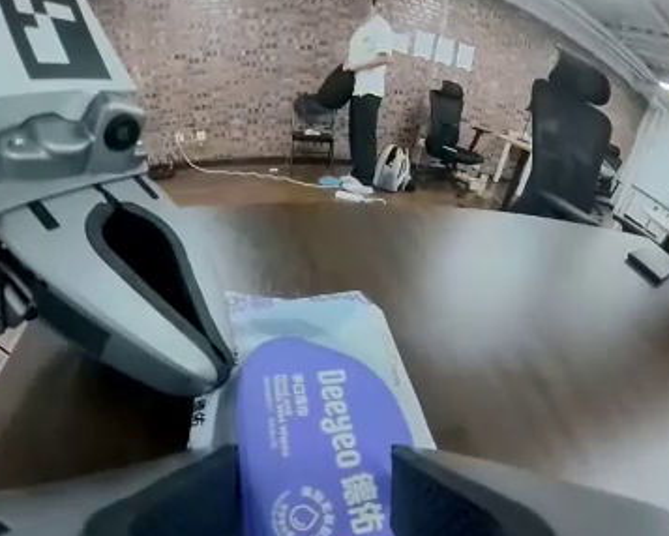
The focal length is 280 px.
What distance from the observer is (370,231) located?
327 mm

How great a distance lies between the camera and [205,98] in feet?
8.939

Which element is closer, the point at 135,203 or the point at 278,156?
the point at 135,203

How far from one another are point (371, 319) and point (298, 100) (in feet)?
11.238

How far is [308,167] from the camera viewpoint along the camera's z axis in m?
3.271

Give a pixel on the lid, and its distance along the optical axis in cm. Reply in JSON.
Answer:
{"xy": [317, 469], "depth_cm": 10.5}

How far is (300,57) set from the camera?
275.5cm

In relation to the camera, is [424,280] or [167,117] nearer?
[424,280]

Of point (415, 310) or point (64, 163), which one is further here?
point (415, 310)

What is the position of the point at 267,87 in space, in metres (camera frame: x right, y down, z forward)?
(-0.698, -2.012, 2.850)

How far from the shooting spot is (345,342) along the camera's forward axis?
0.523ft

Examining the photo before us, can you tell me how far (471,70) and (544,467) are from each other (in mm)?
4334

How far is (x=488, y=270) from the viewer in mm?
292

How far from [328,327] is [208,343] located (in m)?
0.076

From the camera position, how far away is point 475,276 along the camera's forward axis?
27.9 centimetres

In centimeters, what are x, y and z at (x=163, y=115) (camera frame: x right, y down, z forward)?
(-182.1, -174.9, 266.3)

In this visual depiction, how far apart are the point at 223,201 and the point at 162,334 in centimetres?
259.2

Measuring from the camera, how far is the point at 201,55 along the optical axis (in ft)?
8.107
